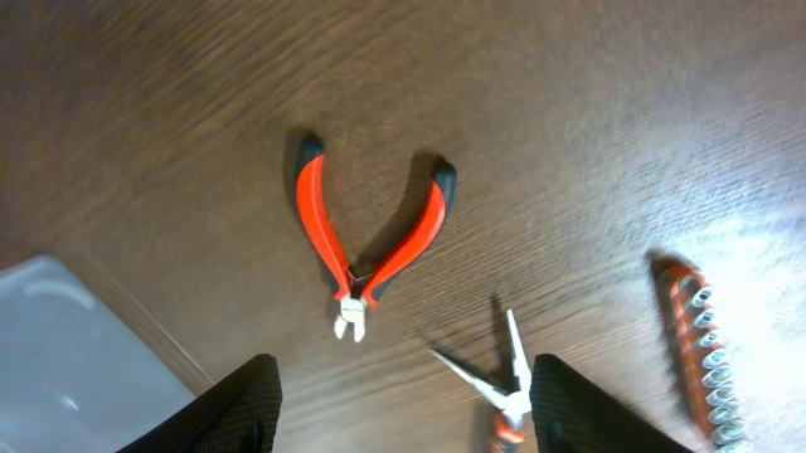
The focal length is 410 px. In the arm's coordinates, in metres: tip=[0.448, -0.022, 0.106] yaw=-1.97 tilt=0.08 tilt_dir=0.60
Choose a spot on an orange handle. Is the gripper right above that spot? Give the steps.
Orange handle: at (418, 240)
Going straight down, the gripper lands at: (416, 208)
Offset right in the image ≈ 0.002 m
Offset up in the image ≈ -0.011 m
Image right, in the arm's axes = (cos(yaw), sin(yaw)) = (cos(-1.97), sin(-1.97)) = (-0.389, -0.921)
Image up, in the arm's axes = (-sin(yaw), cos(yaw)) = (0.921, -0.389)
Move = offset right · image right + offset up · image up = 0.002 · (-0.389, -0.921) + (-0.011) · (0.921, -0.389) = (-0.011, 0.002) m
New position = tip + move = (0.448, -0.022) + (-0.011, 0.002) = (0.437, -0.020) m
Length of the move = √((-0.011)² + 0.002²) = 0.011 m
Lined up (within 0.02 m)? 0.011 < 0.02, so yes
